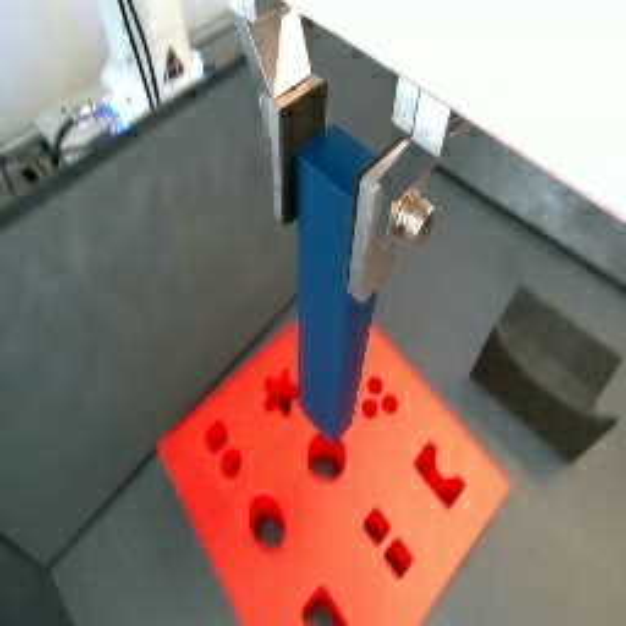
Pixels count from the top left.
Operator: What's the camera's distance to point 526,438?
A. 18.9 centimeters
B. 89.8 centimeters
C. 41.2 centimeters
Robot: C
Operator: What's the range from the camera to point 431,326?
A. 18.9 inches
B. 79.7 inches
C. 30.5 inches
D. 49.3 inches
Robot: A
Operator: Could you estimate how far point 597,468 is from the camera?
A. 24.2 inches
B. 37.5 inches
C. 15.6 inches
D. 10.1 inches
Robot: C
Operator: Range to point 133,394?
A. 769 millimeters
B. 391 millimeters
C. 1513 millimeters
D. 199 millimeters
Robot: B
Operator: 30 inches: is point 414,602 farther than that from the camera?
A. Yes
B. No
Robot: B
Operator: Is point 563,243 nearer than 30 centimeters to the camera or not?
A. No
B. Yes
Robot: A
